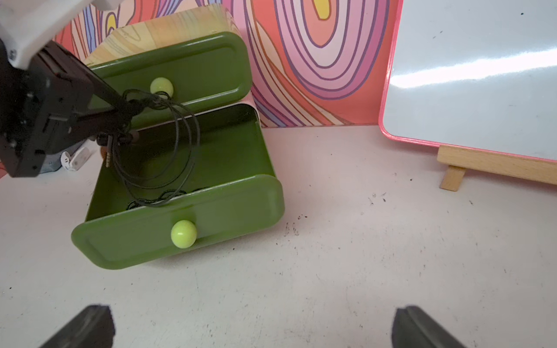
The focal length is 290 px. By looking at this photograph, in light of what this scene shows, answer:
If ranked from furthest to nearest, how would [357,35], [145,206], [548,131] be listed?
[357,35] > [548,131] > [145,206]

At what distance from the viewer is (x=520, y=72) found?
338 millimetres

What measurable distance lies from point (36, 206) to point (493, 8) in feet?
2.492

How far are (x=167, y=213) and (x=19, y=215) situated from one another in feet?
1.441

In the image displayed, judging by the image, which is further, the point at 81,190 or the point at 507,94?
the point at 81,190

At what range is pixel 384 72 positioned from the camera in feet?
1.727

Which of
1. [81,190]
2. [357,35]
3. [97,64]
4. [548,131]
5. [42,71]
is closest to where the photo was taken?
[42,71]

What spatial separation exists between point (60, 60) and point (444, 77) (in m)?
0.404

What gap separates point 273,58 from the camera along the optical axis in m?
0.553

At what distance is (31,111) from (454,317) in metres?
0.369

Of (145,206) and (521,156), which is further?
(521,156)

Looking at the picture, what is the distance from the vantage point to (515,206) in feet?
1.199

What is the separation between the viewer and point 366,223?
0.379 metres

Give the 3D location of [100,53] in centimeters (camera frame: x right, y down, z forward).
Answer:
(-21.5, -13.5, 33.0)

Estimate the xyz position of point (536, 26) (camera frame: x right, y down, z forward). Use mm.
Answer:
(275, -149, 328)

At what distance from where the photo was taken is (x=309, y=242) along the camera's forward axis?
37.0 centimetres

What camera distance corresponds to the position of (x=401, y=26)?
15.60 inches

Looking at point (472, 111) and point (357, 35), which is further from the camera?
point (357, 35)

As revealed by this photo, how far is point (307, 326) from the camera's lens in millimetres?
295

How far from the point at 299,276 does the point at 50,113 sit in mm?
273

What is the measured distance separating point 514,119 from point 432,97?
0.278 ft

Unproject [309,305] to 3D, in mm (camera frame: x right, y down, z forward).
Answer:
(30, 124, 311)

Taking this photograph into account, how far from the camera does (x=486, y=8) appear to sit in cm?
34.8
